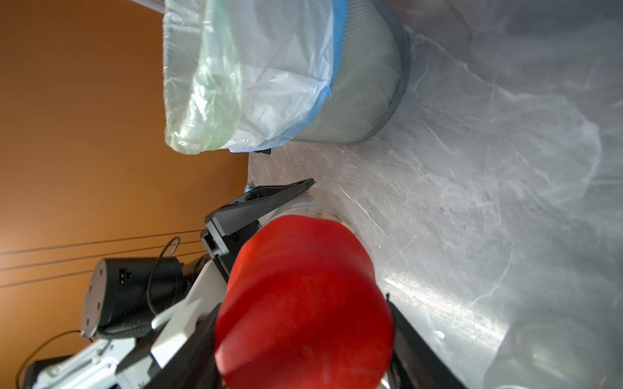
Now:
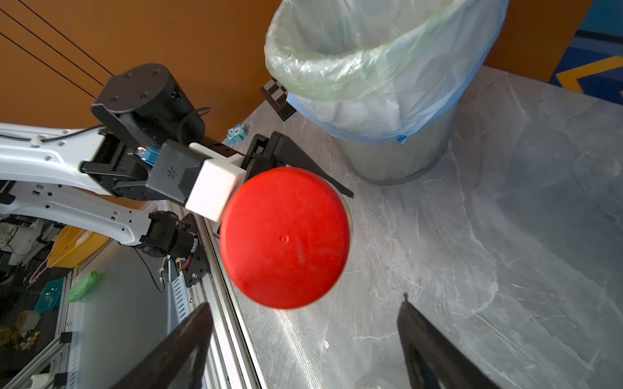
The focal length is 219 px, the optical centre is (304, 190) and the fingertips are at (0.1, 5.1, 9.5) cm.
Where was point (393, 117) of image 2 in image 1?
[297, 83]
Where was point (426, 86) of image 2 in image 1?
[290, 29]
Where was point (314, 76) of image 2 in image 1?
[193, 132]
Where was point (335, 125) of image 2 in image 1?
[271, 137]
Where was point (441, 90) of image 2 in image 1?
[318, 9]
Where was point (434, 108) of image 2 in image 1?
[330, 30]
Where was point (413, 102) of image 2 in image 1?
[299, 52]
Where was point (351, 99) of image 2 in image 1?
[242, 114]
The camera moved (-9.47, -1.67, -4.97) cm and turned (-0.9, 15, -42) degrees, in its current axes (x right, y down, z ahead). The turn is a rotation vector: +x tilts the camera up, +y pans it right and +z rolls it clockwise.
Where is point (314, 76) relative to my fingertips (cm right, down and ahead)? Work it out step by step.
Same point in image 1: (193, 132)
Lens distortion: small
Corrected for the turn = (193, 132) rotated by (0.9, -15, 42) degrees = (199, 29)
Shift in x = 199 - 314 = -115 px
Pixels from centre = 199 - 304 = -105 px
Depth = (focal length × move right - pixels from centre × move ahead) / shift = (219 × (-9.47) - (-105) × (-4.97)) / (-115) = (-2073.93 - 521.85) / (-115) = -2595.78 / (-115) = 22.6 cm
Right of the camera ≈ 1.0 cm
Down from the camera ≈ -10.9 cm
Offset = (right, down, depth) - fingertips = (1.0, -10.9, 22.6) - (0.1, 5.1, 9.5) = (0.9, -16.0, 13.1) cm
Between the fingers? no
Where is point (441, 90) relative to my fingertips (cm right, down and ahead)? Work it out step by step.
Same point in image 1: (318, 9)
Lens distortion: small, but non-square pixels can throw off triangulation
Estimated depth ≈ 24.9 cm
Right of the camera ≈ 15.6 cm
Down from the camera ≈ -10.5 cm
Offset = (right, down, depth) - fingertips = (15.6, -10.5, 24.9) - (0.1, 5.1, 9.5) = (15.5, -15.6, 15.4) cm
Between the fingers? no
